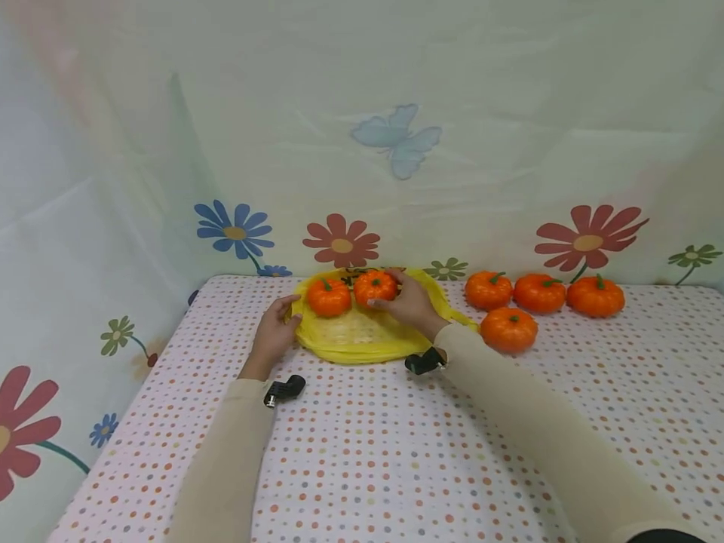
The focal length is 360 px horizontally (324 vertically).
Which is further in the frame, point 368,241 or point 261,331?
point 368,241

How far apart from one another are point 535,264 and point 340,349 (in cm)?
40.6

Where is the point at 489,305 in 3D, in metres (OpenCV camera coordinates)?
(0.224, 0.067, 0.645)

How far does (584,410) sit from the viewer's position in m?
0.523

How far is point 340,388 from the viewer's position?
1.868 ft

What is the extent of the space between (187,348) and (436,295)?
18.47 inches

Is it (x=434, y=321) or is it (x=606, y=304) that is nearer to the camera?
(x=434, y=321)

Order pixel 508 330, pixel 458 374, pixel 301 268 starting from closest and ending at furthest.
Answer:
pixel 458 374 < pixel 508 330 < pixel 301 268

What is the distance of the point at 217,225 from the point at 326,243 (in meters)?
0.211

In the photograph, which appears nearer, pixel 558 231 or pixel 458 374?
pixel 458 374

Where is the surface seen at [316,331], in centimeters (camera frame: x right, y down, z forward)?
(-8.5, 12.4, 65.9)

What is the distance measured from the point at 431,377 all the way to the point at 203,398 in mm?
368

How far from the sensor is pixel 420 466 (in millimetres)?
473

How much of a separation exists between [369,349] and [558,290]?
349mm

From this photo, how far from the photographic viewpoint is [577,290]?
649 mm

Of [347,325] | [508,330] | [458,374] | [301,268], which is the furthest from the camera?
[301,268]

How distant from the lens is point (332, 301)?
2.138ft

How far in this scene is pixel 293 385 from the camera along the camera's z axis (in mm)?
548

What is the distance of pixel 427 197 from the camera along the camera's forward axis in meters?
0.593

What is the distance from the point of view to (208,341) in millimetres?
656

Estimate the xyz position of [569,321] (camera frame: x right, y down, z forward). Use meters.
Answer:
(0.366, 0.098, 0.650)

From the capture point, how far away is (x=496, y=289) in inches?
25.45

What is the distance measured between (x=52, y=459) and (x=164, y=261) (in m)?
0.366
